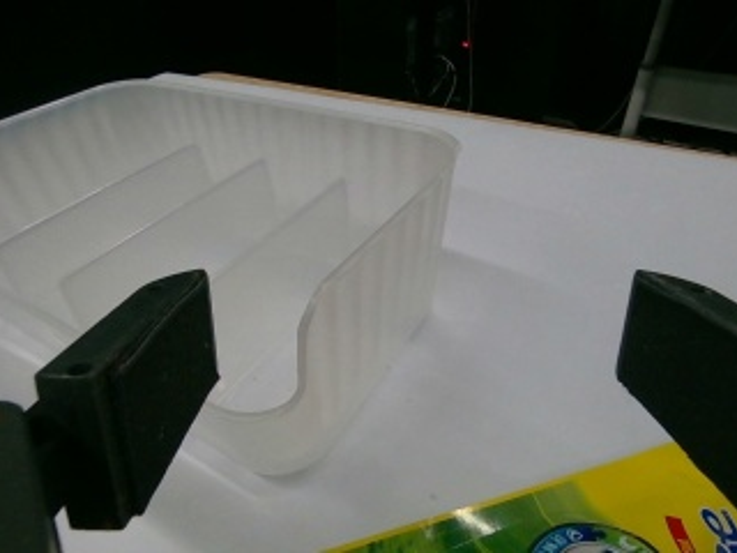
Need depth of the pouch at pixel (576, 519) from the camera. A rough figure will do. Answer in a sentence.
Answer: From the viewpoint of this photo, the pouch at pixel (576, 519) is 16 centimeters away.
